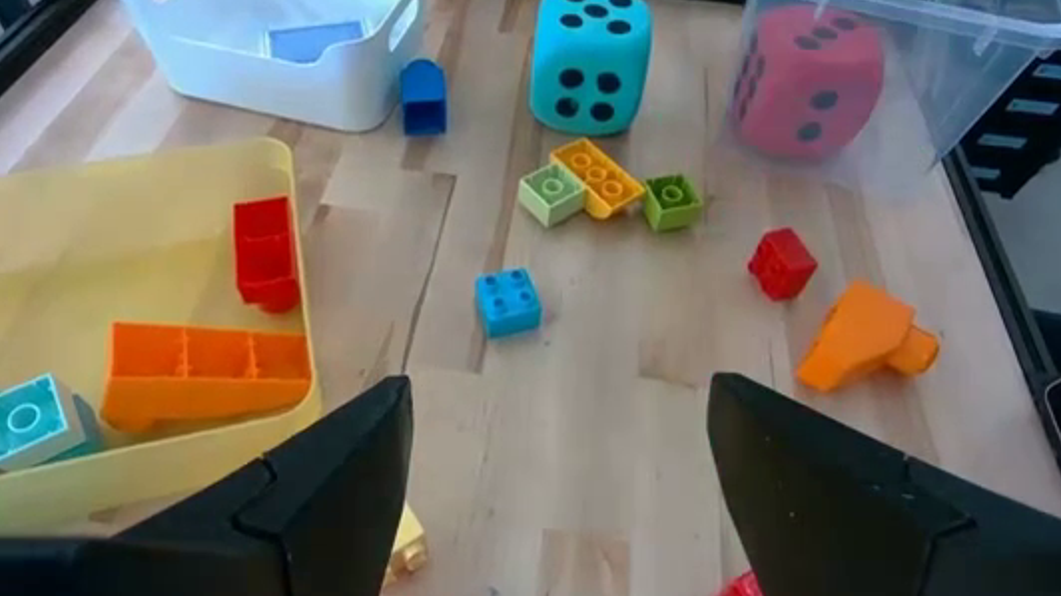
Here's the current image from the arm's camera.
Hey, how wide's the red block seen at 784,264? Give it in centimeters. I'd put it at 3.3cm.
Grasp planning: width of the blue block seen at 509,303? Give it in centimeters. That'd be about 3.3cm.
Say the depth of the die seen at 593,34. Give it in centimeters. The depth is 43.6cm.
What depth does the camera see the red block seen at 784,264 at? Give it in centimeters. 38.9cm, roughly.
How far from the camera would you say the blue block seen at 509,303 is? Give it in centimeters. Close to 37.3cm.
